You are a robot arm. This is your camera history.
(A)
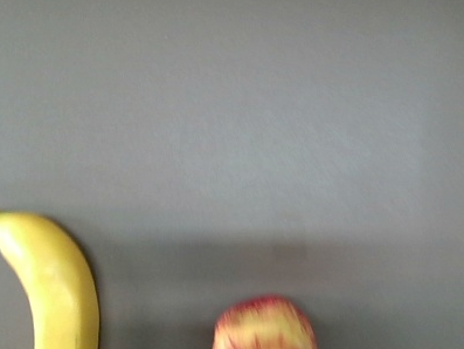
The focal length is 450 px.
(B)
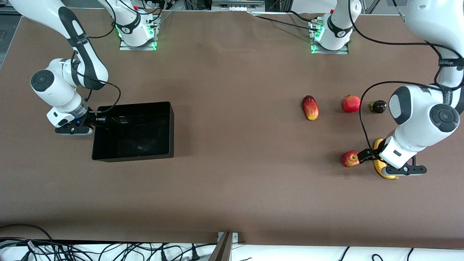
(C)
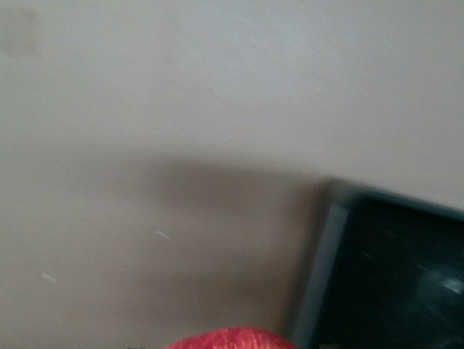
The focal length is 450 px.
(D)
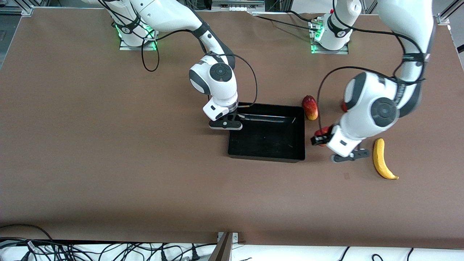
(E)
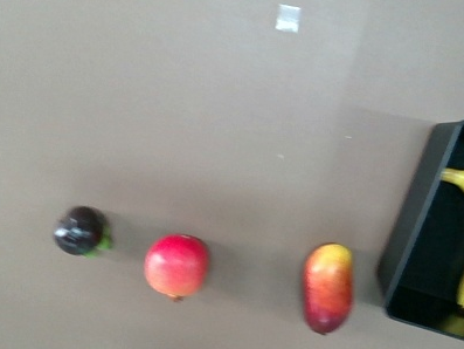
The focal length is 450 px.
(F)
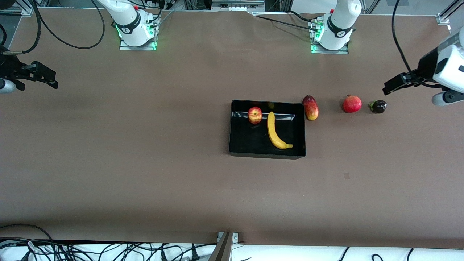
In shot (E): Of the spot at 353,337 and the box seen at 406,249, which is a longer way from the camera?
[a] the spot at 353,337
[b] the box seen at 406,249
a
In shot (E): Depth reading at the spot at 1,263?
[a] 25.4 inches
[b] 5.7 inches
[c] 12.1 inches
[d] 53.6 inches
a
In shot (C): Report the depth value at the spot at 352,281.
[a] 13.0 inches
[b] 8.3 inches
a
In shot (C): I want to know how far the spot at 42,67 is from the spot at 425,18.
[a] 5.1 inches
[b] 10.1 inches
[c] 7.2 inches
b
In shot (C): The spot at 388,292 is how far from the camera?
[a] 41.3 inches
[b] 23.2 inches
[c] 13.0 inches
c
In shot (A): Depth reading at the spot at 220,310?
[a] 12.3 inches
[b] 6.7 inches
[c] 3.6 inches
a
